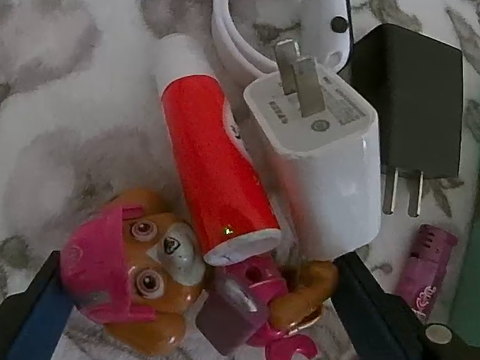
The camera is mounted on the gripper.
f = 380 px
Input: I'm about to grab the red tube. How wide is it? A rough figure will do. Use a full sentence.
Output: The true width of the red tube is 2 centimetres.
